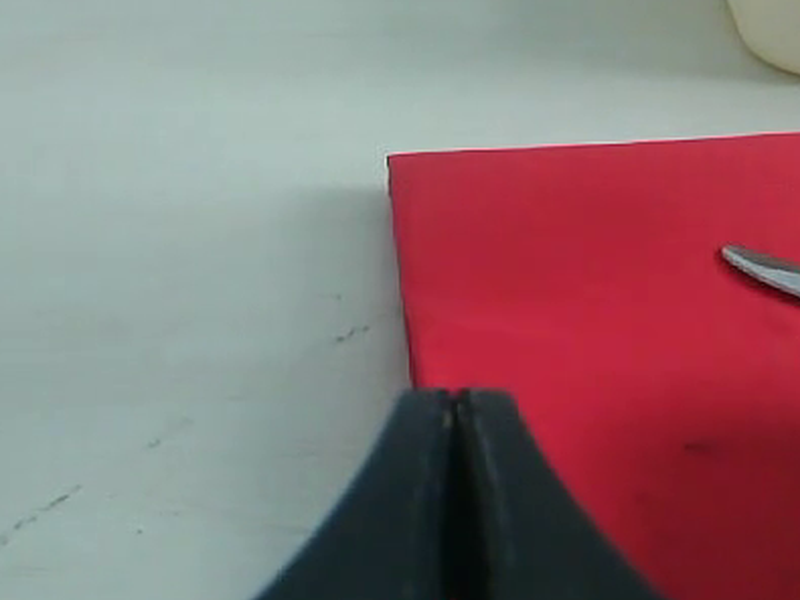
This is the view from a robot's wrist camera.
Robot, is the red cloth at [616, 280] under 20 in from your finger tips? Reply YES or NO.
YES
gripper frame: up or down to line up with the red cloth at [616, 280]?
down
